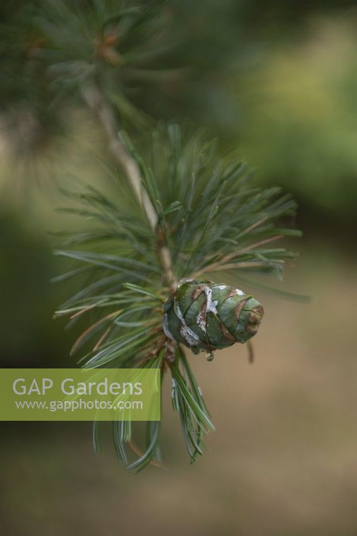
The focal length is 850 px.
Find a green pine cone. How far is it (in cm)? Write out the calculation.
Pixel: (210, 315)
Endpoints: (164, 315), (261, 317)
Size in the image = √((261 - 164)² + (317 - 315)²) = 97 px
Real size ≈ 5.5 cm
Distance = focal length × real size / size in the image = 850 × 5.5 / 97 = 48.2 cm
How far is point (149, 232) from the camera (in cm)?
59.0
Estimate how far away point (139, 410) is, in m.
0.519
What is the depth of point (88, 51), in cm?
71.1
